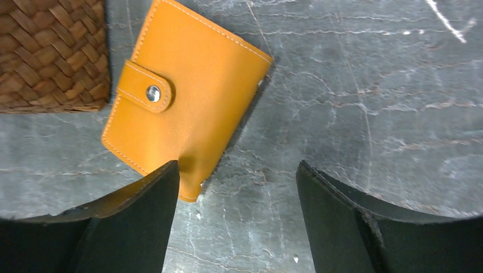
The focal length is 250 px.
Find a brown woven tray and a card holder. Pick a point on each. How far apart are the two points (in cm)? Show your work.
Brown woven tray: pixel (54, 65), depth ≈ 13.8 cm
Card holder: pixel (195, 70), depth ≈ 13.9 cm
Offset in the image plane ≈ 8.0 cm
Depth offset = 13.9 - 13.8 = 0.1 cm
Distance = sqrt(offset in the image plane^2 + depth offset^2) = sqrt(8.0^2 + 0.1^2) = 8.0 cm
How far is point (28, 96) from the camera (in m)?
0.130
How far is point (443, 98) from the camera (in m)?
0.132
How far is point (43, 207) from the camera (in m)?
0.207
